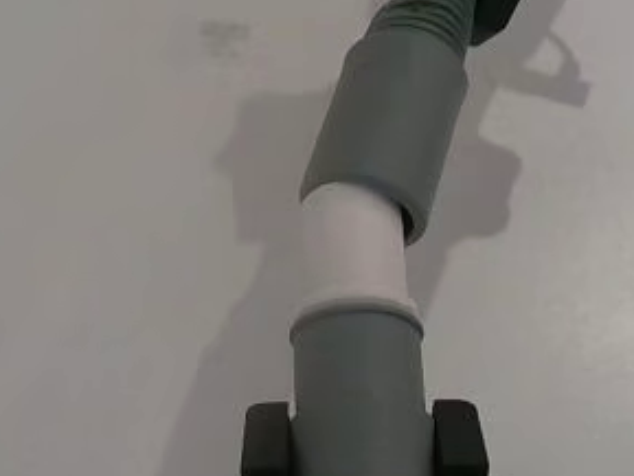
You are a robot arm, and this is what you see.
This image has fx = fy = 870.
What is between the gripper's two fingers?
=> A grey cylindrical part
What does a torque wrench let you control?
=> How tightly a fastener is turned
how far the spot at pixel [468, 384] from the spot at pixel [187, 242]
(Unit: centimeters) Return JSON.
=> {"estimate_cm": 10.3}
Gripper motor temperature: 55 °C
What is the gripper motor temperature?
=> The gripper motor temperature is 55 °C.
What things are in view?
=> Two grey cylindrical parts, a white tube section, a ribbed grey piece and black gripper fingers are in view over a pale surface.
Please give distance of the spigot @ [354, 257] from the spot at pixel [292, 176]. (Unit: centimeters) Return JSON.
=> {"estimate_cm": 12.4}
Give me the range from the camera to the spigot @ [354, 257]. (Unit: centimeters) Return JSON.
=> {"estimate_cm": 17.9}
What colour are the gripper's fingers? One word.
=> Black
